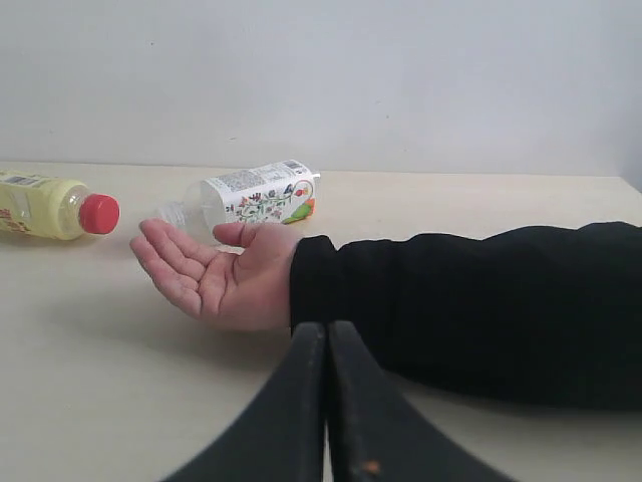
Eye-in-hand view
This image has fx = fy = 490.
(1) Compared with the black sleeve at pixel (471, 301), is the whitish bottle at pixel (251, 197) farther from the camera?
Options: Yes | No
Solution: Yes
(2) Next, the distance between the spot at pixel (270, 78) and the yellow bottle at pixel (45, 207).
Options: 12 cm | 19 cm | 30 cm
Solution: 30 cm
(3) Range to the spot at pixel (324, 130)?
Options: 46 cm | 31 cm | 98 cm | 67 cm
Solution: 67 cm
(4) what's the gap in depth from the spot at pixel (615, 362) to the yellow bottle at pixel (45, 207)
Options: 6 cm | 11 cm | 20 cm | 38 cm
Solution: 20 cm
